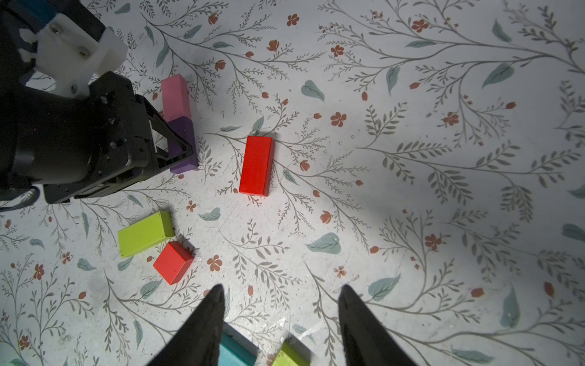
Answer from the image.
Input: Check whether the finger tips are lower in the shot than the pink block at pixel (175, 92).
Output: Yes.
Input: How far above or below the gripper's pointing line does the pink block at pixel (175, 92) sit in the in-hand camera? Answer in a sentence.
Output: To line the gripper up with the pink block at pixel (175, 92) in its own frame, it must move 6.3 cm up.
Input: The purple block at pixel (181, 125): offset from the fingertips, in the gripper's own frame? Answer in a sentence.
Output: The TCP reaches the purple block at pixel (181, 125) after a tool-frame translation of 12.6 cm to the left, 3.1 cm up and 18.7 cm forward.
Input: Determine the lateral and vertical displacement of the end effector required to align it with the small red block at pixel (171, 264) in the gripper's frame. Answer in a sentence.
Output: The alignment correction needed for the small red block at pixel (171, 264) in gripper coordinates is 12.0 cm to the left and 8.6 cm down.
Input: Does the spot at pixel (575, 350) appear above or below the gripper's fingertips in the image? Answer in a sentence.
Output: In the image, the spot at pixel (575, 350) is below the gripper's fingertips.
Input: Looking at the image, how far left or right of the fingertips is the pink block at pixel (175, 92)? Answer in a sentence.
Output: The side-to-side move that centers the gripper on the pink block at pixel (175, 92) is 13.9 cm to the left.
